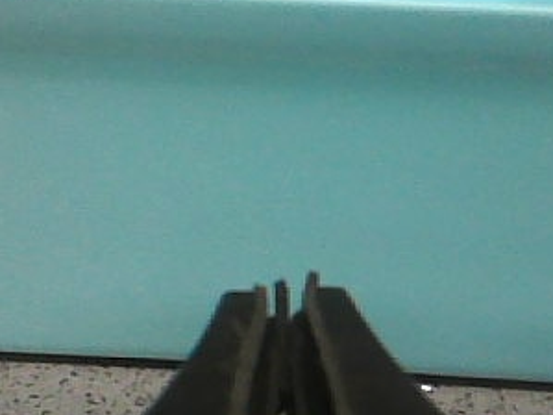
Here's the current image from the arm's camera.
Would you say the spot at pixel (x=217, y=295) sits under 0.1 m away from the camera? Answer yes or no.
no

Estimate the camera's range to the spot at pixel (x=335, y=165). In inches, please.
7.9 in

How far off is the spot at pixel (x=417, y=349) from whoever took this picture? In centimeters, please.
23.0 cm

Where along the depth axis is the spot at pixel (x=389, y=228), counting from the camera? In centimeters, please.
20.9 cm

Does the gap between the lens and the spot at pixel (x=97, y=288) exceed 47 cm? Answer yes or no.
no

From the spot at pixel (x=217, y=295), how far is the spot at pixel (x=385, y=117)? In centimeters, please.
6.5 cm

